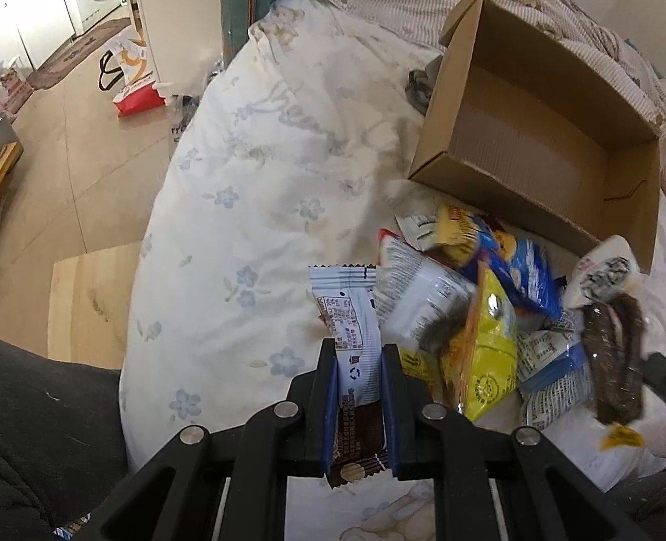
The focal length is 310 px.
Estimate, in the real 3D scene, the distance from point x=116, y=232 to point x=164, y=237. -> 66.3 cm.
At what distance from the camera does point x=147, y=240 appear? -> 23.3 cm.
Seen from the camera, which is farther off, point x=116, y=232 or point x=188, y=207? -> Point x=116, y=232.
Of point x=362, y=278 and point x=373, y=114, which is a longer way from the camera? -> Point x=373, y=114.
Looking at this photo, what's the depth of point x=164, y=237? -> 23.0 cm.
